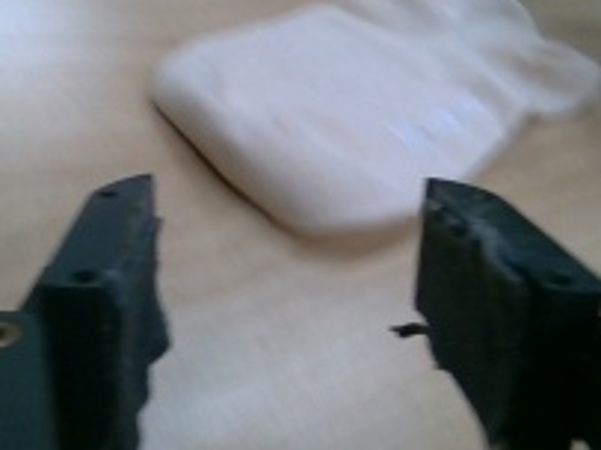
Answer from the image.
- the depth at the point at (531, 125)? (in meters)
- 0.234 m
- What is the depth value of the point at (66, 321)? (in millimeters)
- 68 mm
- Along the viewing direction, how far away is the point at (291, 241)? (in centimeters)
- 15.6 cm
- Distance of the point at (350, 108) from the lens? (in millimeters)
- 200 mm
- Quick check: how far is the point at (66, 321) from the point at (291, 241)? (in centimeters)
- 9.1 cm
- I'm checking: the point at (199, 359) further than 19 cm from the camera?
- No
